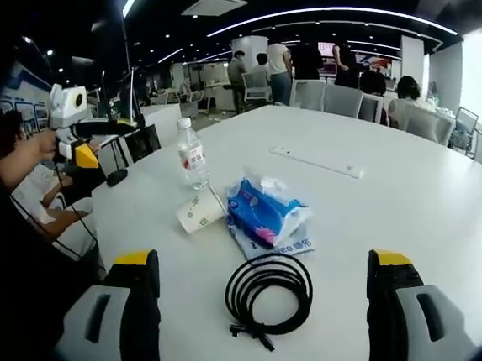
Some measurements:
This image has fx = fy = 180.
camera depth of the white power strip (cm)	49.6
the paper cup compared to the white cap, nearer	paper cup
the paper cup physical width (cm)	5.8
